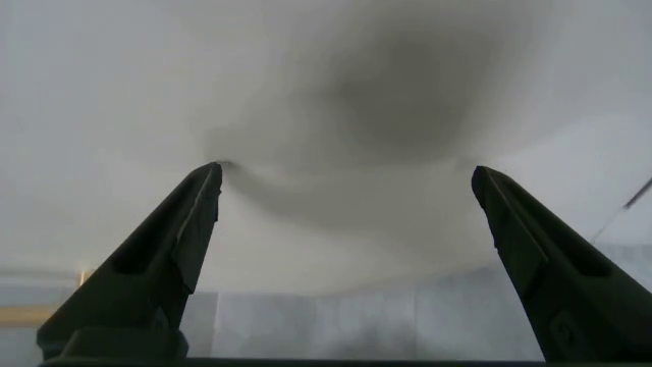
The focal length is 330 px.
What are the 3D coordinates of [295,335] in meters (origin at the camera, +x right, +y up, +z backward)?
(-0.065, -0.361, -0.783)

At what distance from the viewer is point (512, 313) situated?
57.4cm

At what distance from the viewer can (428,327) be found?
2.099ft

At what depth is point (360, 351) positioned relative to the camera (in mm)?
694

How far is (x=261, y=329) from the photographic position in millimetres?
834

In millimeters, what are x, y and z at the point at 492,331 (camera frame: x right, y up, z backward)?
(298, -263, -582)

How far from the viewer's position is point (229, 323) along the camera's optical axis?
0.888m

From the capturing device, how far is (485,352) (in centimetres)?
58.1

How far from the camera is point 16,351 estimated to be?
560mm

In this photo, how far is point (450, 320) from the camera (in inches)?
24.53

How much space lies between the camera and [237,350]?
841mm

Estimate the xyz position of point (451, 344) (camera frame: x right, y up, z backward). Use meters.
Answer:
(0.236, -0.298, -0.610)
